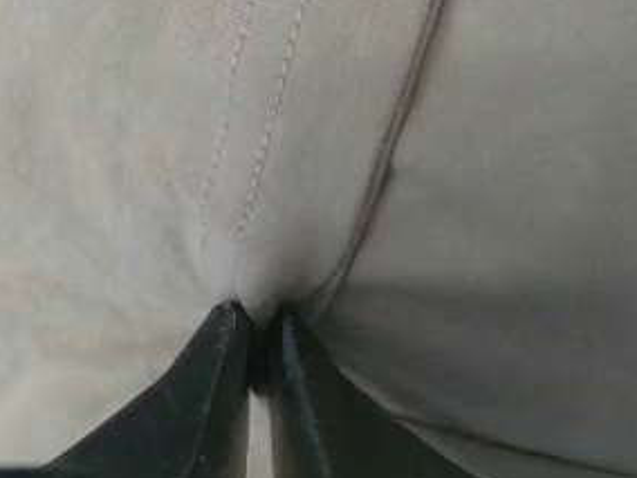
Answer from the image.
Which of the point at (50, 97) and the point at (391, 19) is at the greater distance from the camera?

the point at (50, 97)

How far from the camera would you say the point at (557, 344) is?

0.141 metres

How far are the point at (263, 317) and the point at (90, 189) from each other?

0.040 metres

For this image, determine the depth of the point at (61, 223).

0.166 metres

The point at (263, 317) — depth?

0.159 metres

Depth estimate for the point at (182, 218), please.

0.157 metres

